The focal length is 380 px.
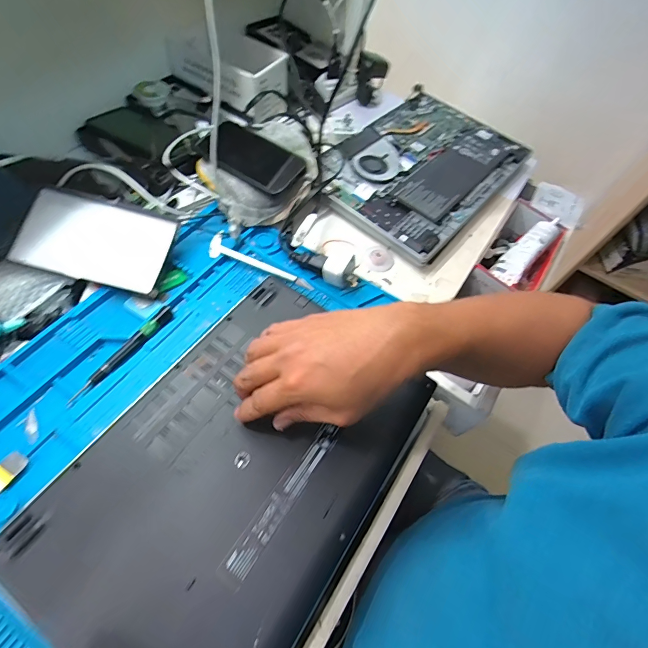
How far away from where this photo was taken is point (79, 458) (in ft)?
1.085

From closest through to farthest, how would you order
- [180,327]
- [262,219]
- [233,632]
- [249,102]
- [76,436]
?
[233,632], [76,436], [180,327], [262,219], [249,102]

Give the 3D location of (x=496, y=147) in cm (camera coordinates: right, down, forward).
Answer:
(29.3, -29.9, 64.1)

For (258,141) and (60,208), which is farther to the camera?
(258,141)

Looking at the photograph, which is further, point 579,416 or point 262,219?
point 262,219

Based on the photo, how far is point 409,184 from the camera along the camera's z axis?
0.570 metres

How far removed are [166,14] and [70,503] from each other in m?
0.676

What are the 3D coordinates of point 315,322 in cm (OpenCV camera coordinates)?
(-0.7, -0.1, 30.8)

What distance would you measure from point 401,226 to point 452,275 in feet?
0.321

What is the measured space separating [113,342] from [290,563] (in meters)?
0.285

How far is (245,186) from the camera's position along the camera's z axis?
1.659ft

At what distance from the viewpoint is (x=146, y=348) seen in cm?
40.4

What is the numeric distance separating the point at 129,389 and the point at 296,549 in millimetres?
225

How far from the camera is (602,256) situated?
3.338ft

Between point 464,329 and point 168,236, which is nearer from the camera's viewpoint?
point 464,329

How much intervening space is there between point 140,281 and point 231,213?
15.7cm

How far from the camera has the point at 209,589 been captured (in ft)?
0.957

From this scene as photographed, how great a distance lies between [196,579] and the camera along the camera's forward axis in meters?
0.294

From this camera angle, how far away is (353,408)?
0.945ft

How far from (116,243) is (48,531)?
0.991 ft

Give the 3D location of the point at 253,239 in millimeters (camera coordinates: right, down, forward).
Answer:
(-95, -115, 513)

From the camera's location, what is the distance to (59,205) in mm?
459

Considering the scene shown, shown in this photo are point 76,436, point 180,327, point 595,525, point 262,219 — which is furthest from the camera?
point 262,219
